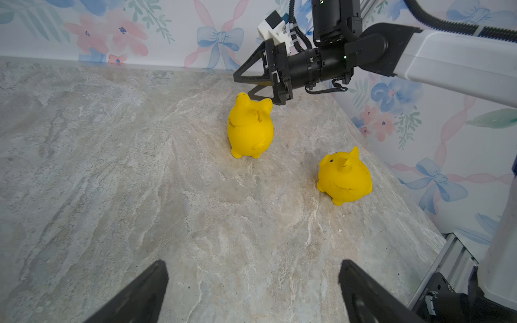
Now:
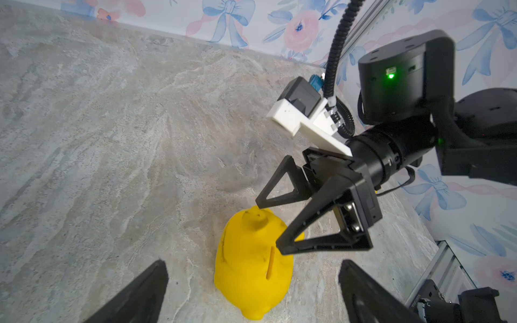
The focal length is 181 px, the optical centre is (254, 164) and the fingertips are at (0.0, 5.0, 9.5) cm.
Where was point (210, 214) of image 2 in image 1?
[215, 224]
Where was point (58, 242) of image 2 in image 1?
[87, 257]
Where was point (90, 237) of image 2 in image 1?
[113, 251]
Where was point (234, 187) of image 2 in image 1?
[235, 197]
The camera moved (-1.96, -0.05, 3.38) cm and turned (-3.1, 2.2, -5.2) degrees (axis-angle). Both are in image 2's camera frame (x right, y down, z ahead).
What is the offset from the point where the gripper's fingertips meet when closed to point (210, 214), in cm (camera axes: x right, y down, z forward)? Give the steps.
Same point in image 1: (215, 224)
Lens distortion: small
Corrected for the turn = (215, 224) rotated by (3.1, -2.2, 5.2) degrees = (204, 210)
Parallax in x = 204 − 210 = -6 px, too small to triangulate
Estimated depth ≈ 29.0 cm
Right of the camera ≈ -7.1 cm
Down from the camera ≈ 7.5 cm
From the fingertips = (right, down, depth) − fingertips = (-7.1, 7.5, 29.0) − (0.0, 5.0, 9.5) = (-7.1, 2.5, 19.5) cm
Is that point where the fingertips would close? no
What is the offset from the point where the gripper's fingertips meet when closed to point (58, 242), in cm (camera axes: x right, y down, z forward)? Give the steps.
Same point in image 1: (87, 257)
Lens distortion: small, but non-square pixels can throw off triangulation
Estimated depth ≈ 20.3 cm
Right of the camera ≈ -22.1 cm
Down from the camera ≈ 8.2 cm
From the fingertips = (right, down, depth) − fingertips = (-22.1, 8.2, 20.3) − (0.0, 5.0, 9.5) = (-22.1, 3.2, 10.8) cm
Is that point where the fingertips would close? no
